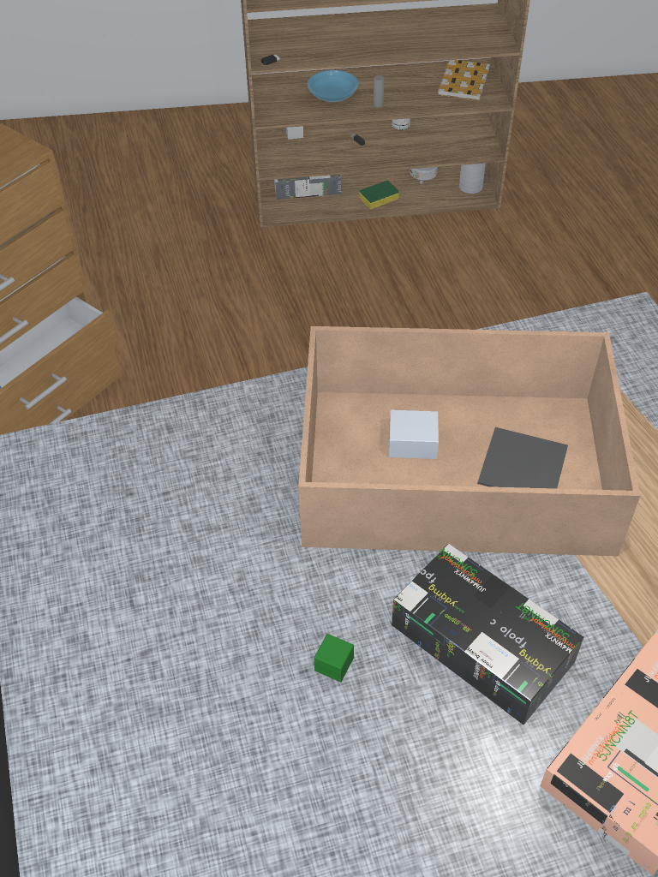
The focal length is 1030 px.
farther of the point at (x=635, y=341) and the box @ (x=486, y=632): The point at (x=635, y=341).
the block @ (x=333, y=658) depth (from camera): 1.11 metres.
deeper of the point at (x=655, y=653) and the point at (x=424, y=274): The point at (x=424, y=274).
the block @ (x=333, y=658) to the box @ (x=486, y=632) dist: 0.17 metres.
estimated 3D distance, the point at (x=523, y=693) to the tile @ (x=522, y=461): 0.35 metres.
